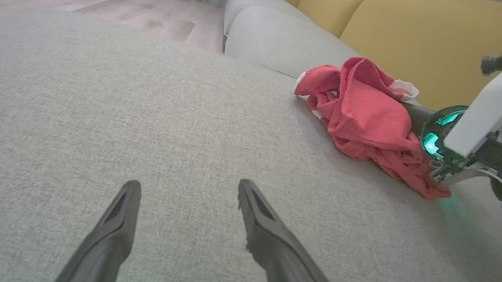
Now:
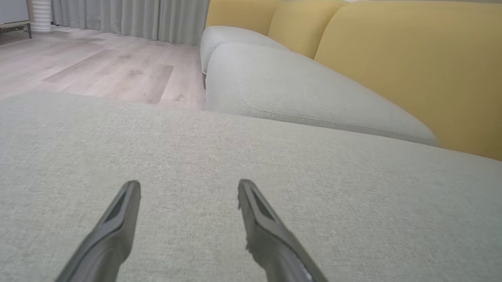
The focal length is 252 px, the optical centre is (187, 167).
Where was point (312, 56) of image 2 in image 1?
[338, 35]
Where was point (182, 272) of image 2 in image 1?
[196, 148]
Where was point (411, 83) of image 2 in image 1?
[426, 74]
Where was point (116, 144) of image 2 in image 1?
[146, 58]
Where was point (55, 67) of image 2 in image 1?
[74, 4]
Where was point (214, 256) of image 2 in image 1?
[222, 144]
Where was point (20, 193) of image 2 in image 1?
[65, 74]
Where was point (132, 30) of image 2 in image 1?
out of view
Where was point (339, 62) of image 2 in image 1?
[362, 45]
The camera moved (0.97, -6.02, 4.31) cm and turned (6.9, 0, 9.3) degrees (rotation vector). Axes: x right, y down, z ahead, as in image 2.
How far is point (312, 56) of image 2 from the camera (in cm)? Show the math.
In image 1: (338, 35)
Lens distortion: small
Corrected for the turn = (338, 35) rotated by (-6.9, 0, -9.3) degrees = (310, 51)
Shift in y = 51 - 56 = -5 px, too small to triangulate
Depth ≈ 153.7 cm
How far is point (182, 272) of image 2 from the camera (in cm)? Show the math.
In image 1: (196, 148)
Lens distortion: small
Corrected for the turn = (196, 148) rotated by (-6.9, 0, -9.3) degrees = (195, 177)
Shift in y = 177 - 272 = -95 px
Pixels from centre = 177 - 167 = 10 px
Depth = (focal length · move down - pixels from centre · move ahead) / shift = (252 · (-6.02) - 10 · 4.31) / (-95) = (-1517.04 - 43.1) / (-95) = -1560.14 / (-95) = 16.4 cm
